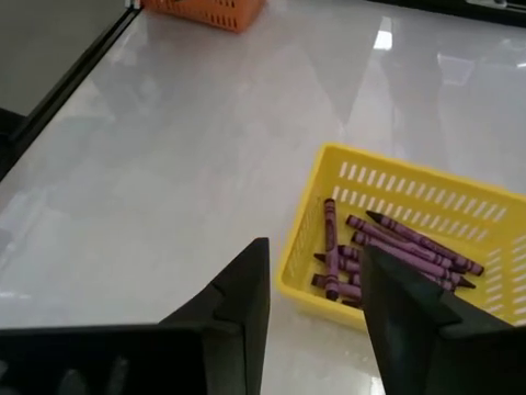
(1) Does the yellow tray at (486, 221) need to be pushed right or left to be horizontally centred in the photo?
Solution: Left
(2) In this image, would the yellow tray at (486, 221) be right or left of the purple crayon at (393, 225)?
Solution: Right
